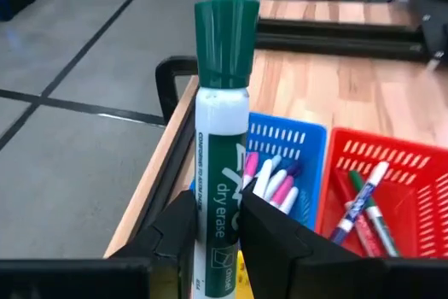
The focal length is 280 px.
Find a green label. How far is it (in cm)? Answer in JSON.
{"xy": [226, 148], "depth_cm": 8.5}
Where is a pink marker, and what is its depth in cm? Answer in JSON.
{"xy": [253, 161], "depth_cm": 32.4}
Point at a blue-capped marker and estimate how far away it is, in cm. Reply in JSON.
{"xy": [346, 225], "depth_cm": 26.3}
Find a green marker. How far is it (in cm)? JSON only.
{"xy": [372, 208], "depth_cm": 27.7}
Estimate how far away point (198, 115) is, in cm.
8.6
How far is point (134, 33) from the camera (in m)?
2.30
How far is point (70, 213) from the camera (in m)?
1.30
